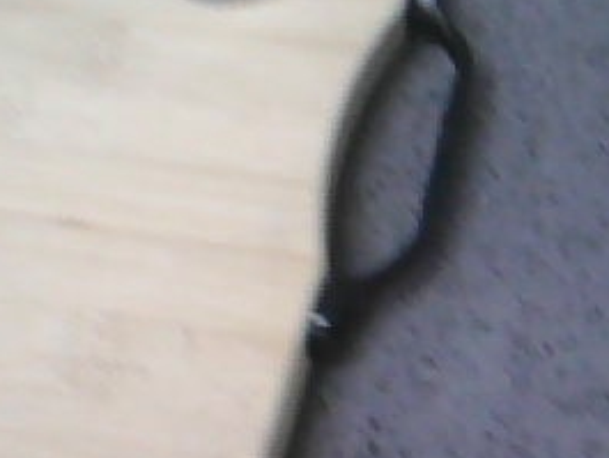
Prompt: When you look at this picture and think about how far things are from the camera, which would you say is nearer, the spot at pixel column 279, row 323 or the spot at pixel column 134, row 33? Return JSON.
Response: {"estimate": "spot at pixel column 279, row 323"}

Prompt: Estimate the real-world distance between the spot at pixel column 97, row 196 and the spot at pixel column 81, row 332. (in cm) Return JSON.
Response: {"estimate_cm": 3}

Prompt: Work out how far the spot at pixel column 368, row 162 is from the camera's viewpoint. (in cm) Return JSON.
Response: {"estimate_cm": 28}

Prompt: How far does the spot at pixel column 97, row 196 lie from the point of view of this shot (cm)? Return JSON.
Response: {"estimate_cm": 26}

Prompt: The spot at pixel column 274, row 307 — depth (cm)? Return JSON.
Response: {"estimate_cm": 24}

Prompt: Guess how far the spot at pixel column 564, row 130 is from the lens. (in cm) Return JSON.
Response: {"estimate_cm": 28}

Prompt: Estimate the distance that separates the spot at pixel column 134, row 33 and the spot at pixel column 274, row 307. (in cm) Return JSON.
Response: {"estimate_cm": 9}

